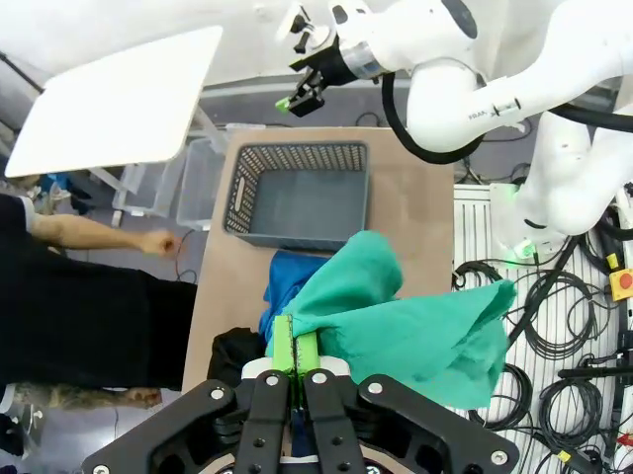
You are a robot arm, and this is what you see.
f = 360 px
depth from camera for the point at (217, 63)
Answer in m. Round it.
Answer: 2.01 m.
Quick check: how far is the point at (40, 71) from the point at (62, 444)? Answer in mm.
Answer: 2781 mm.
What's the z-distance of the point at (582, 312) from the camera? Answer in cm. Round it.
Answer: 75 cm.
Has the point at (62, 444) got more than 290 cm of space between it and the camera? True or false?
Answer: False.
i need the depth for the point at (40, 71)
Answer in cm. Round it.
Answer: 196 cm.
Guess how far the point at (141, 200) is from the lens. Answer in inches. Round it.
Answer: 81 in.
